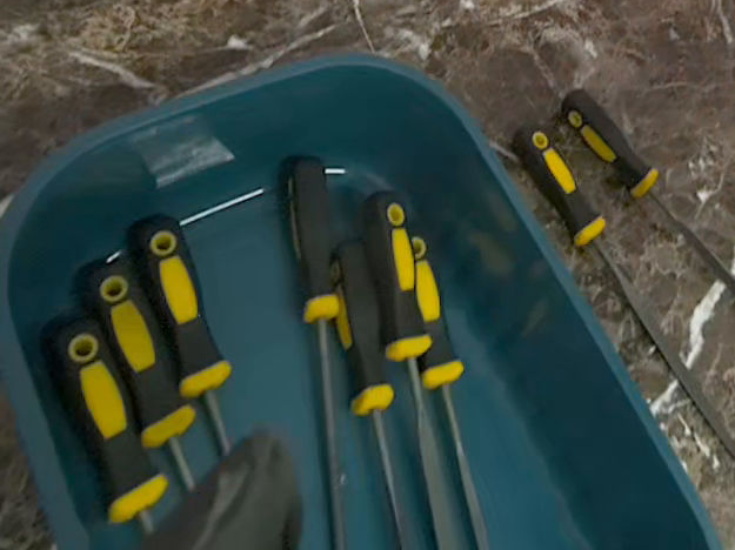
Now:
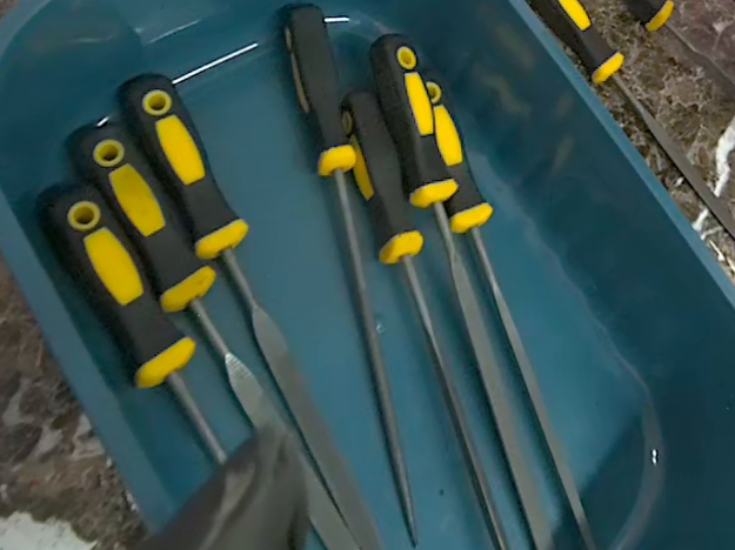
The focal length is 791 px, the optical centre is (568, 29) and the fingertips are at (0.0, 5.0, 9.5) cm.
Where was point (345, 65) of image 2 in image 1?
[339, 216]
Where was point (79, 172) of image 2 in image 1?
[84, 305]
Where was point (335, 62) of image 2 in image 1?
[330, 214]
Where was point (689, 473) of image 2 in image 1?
out of view
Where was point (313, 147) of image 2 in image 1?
[301, 294]
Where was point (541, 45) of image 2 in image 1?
[518, 212]
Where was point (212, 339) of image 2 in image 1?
[183, 477]
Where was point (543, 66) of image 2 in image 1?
[520, 231]
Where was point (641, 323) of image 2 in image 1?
[597, 496]
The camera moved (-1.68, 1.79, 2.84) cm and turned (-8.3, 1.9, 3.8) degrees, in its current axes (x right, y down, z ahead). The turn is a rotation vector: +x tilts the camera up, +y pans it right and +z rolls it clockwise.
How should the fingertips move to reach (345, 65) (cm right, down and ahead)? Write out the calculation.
Same point in image 1: (339, 216)
Lens distortion: small, but non-square pixels can throw off triangulation
Depth ≈ 30.9 cm
Right of the camera = (x - centre x) * depth / focal length = (345 - 568) * 30.9 / 791 = -8.7 cm
Down from the camera = (y - centre y) * depth / focal length = (65 - 29) * 30.9 / 791 = 1.4 cm
From the fingertips = (right, down, depth) - fingertips = (-8.7, 1.4, 30.9) - (0.0, 5.0, 9.5) = (-8.7, -3.6, 21.4) cm
Between the fingers? no
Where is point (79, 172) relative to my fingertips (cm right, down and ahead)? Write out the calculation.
Same point in image 1: (84, 305)
Lens distortion: small, but non-square pixels can throw off triangulation
Depth ≈ 24.9 cm
Right of the camera ≈ -15.4 cm
Down from the camera ≈ 4.2 cm
From the fingertips = (right, down, depth) - fingertips = (-15.4, 4.2, 24.9) - (0.0, 5.0, 9.5) = (-15.4, -0.8, 15.4) cm
Between the fingers? no
